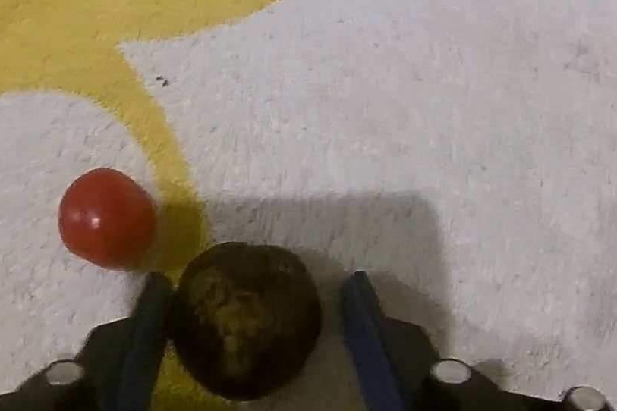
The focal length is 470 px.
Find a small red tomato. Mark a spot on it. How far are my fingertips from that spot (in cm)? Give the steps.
Where the fingertips would meet: pixel (257, 295), depth ≈ 12.9 cm
Small red tomato: pixel (105, 217), depth ≈ 12.0 cm
Ahead = object depth − fingertip depth = 12.0 − 12.9 = -0.9 cm
Right of the fingertips ≈ -4.1 cm
Down from the fingertips ≈ -2.3 cm
Straight-line distance = √(ahead² + right² + down²) = √((-0.9)² + (-4.1)² + (-2.3)²) = 4.8 cm
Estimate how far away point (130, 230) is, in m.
0.123
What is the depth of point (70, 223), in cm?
12.0
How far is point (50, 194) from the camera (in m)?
0.147
